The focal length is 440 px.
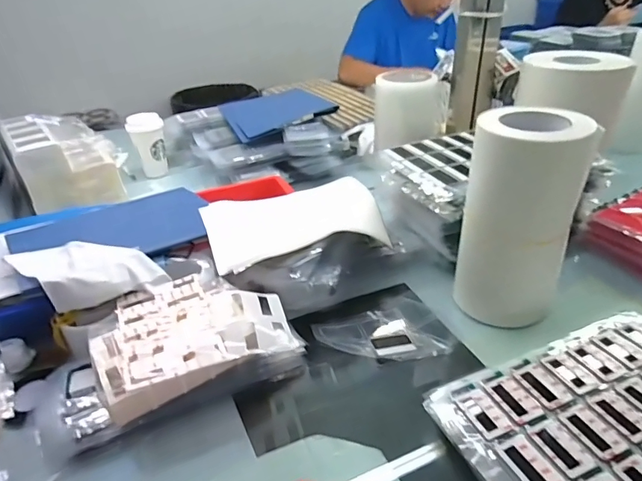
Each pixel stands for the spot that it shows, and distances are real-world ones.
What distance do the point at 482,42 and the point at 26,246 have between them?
3.142ft

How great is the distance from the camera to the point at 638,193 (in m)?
0.811

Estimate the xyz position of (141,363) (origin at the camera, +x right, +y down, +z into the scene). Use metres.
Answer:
(-0.200, 0.137, 0.485)

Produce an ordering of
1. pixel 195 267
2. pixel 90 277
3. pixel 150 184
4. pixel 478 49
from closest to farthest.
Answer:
1. pixel 90 277
2. pixel 195 267
3. pixel 478 49
4. pixel 150 184

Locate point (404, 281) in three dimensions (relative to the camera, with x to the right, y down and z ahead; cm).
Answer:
(13.8, 6.7, 73.6)

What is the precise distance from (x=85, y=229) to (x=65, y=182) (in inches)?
9.44

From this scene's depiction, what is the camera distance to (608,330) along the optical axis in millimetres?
560

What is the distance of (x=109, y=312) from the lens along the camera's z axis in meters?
0.587

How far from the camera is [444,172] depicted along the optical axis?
2.333 feet

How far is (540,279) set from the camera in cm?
59.9

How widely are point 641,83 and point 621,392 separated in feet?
3.035

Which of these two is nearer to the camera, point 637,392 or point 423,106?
point 637,392

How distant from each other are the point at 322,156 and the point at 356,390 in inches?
22.58

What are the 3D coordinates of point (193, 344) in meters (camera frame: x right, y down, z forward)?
(-0.148, 0.121, 0.506)

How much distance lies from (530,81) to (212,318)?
2.587 ft

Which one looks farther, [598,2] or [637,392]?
[598,2]

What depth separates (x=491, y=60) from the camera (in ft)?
3.183

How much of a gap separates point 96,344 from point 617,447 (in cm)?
56.3

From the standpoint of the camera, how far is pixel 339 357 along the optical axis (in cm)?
61.9

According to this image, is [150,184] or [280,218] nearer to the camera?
[280,218]

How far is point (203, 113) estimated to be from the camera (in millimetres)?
1198

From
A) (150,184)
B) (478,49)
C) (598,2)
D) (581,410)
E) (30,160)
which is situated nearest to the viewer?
(581,410)

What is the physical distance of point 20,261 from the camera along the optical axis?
604 millimetres
